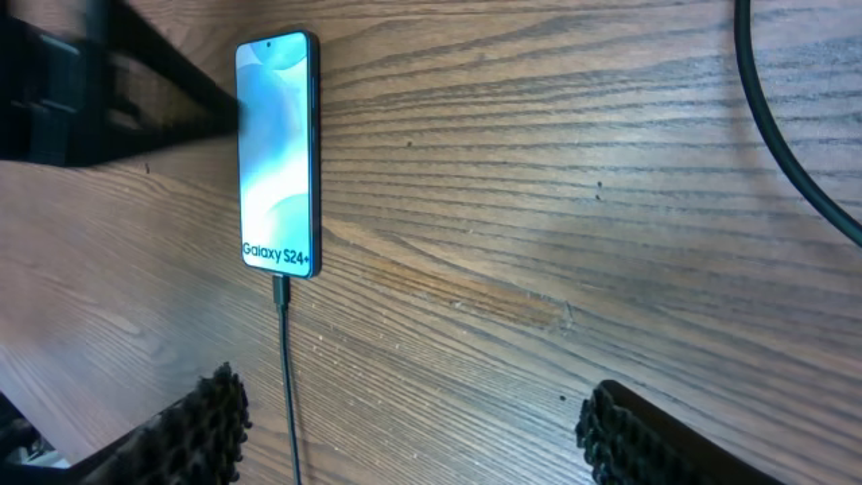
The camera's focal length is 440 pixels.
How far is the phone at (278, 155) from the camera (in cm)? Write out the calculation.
True size ~ 15.7 cm
Opposite edges: (277, 35), (280, 273)
Size in pixels = sqrt((280 - 277)**2 + (273 - 35)**2) = 238 px
Distance = focal length * true size / size in pixels = 440 * 15.7 / 238 = 29.0 cm
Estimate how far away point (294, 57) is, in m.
0.274
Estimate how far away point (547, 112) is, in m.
0.206
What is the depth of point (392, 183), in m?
0.257
